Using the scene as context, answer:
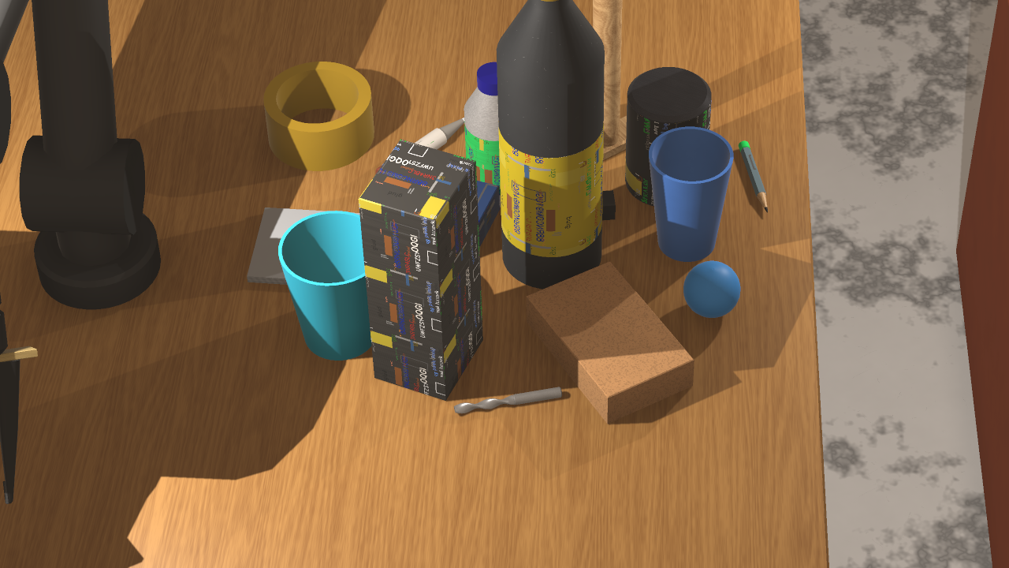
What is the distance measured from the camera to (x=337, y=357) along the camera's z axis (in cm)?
194.7

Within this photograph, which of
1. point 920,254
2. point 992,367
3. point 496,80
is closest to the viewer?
point 496,80

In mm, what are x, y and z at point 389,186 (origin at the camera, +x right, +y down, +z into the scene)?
(-90, -76, 1795)

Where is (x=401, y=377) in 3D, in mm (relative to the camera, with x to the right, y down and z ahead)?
(-86, 78, 1918)

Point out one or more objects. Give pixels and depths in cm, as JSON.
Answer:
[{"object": "box", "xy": [609, 341], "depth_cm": 191.3}, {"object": "pencil", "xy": [753, 173], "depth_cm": 209.0}]

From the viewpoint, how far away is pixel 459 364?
1923 millimetres

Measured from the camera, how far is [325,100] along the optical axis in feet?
7.12

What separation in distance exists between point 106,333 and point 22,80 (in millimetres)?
357

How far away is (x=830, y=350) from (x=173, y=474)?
115.1 cm

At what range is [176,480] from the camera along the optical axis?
1.86m

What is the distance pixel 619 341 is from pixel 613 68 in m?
0.28

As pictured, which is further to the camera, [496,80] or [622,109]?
[622,109]

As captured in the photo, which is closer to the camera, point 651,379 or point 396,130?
point 651,379

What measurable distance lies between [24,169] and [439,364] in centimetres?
38.6

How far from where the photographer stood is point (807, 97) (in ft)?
10.27

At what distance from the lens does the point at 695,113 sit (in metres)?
2.00

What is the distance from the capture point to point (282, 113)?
6.893 feet

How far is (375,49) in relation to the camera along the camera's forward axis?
2238 mm
